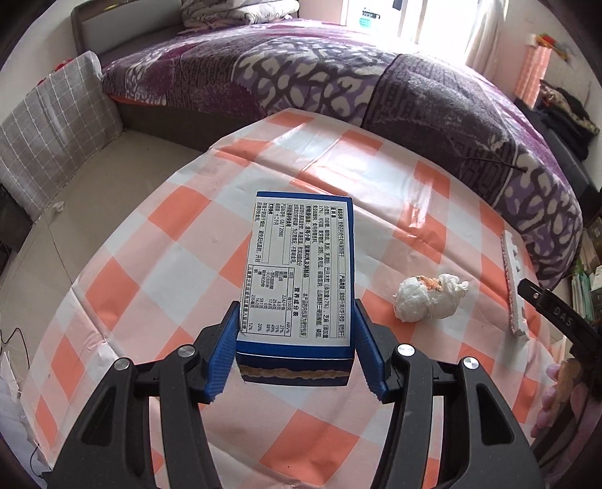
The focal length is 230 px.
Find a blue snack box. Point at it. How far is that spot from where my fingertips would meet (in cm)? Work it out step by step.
Where the fingertips would meet: at (295, 309), depth ≈ 13.1 cm
Blue snack box: at (299, 277), depth ≈ 11.2 cm
Ahead = object depth − fingertip depth = 11.2 − 13.1 = -1.9 cm
Right of the fingertips ≈ 0.2 cm
Down from the fingertips ≈ -2.1 cm
Total distance = √(ahead² + right² + down²) = √((-1.9)² + 0.2² + (-2.1)²) = 2.8 cm
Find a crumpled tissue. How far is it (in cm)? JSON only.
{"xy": [429, 299], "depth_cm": 15.3}
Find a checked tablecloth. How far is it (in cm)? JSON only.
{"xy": [158, 241], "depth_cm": 19.8}
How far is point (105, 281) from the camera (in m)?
0.17
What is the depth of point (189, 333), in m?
0.16
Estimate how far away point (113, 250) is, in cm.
19.0
